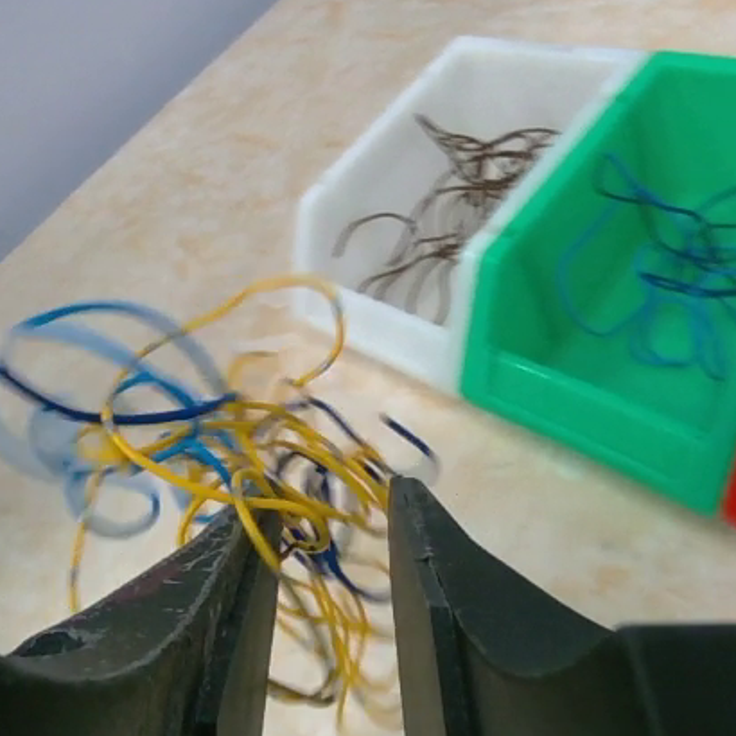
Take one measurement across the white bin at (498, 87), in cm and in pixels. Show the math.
Real size: about 18.5 cm
Edge pixels: (351, 345), (522, 41)
Size in the image = sqrt((522 - 351)^2 + (345 - 41)^2) = 349 px
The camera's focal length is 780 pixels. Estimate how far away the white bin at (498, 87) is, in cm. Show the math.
Depth = focal length * real size / size in the image = 780 * 18.5 / 349 = 41.3 cm
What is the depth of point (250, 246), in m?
0.538
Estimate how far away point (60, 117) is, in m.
0.715
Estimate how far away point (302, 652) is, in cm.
34.0
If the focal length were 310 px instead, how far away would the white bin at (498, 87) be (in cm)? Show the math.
Depth = focal length * real size / size in the image = 310 * 18.5 / 349 = 16.4 cm
